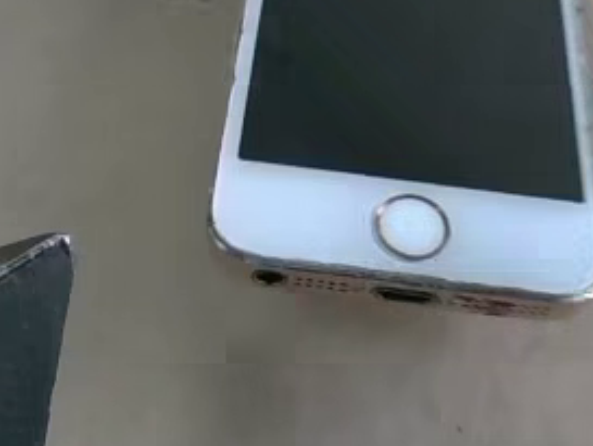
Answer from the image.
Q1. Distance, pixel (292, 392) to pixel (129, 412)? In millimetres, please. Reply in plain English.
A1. distance from pixel (292, 392) to pixel (129, 412) is roughly 23 millimetres

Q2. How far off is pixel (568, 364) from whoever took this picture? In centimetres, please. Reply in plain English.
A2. The camera is separated from pixel (568, 364) by 13 centimetres.

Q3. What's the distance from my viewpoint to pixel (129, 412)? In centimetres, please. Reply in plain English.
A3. The depth of pixel (129, 412) is 12 centimetres.

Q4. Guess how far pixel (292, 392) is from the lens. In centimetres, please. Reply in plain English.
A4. The z-distance from the camera to pixel (292, 392) is 12 centimetres.

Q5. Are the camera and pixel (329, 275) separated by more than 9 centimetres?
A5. yes

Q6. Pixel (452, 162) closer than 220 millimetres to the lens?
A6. yes

